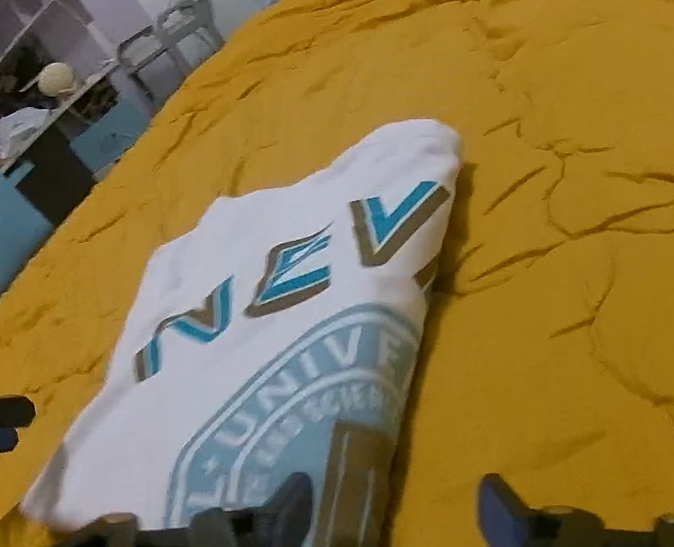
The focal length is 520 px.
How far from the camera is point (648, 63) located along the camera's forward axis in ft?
1.144

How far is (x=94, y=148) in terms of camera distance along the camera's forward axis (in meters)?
2.038

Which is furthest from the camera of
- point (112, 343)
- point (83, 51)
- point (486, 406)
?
point (83, 51)

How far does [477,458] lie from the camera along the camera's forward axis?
18.5cm

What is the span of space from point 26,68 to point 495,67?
267.0 cm

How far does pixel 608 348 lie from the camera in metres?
0.190

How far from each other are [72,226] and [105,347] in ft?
1.694

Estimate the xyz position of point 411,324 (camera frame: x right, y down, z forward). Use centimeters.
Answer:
(3.4, 2.3, 23.7)

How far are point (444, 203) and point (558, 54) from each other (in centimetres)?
26.5

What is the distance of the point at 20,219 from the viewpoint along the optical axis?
1.750 m

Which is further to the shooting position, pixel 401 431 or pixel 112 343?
pixel 112 343

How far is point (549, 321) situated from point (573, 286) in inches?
0.91

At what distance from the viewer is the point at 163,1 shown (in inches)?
77.07

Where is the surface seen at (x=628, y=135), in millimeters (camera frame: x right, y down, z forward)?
(181, -95, 293)

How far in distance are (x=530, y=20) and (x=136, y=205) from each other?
0.589 metres

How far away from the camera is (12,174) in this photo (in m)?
1.972

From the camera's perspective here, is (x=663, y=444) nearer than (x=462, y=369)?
Yes

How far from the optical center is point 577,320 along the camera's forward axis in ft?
0.691

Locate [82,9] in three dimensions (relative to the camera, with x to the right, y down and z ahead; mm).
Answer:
(-1047, -1110, 1774)

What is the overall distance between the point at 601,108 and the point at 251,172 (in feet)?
1.228

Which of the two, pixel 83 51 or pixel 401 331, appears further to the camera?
pixel 83 51

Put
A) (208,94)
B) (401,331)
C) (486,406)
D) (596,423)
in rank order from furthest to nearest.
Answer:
(208,94) > (401,331) > (486,406) > (596,423)

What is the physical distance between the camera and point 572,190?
11.05 inches
